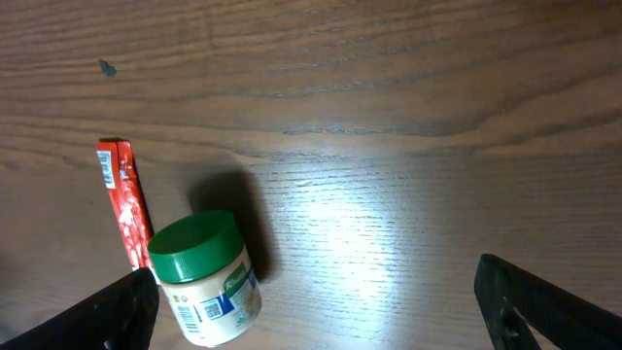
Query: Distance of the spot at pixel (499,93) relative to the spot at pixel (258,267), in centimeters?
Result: Roughly 22 centimeters.
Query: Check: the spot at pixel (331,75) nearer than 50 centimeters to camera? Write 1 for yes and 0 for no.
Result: 1
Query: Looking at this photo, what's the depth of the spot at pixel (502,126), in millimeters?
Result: Roughly 187 millimeters.
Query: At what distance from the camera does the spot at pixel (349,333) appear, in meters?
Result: Roughly 0.28 meters.
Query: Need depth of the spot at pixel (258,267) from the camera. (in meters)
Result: Roughly 0.28 meters.
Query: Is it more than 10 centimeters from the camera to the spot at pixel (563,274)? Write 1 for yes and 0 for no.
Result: 1
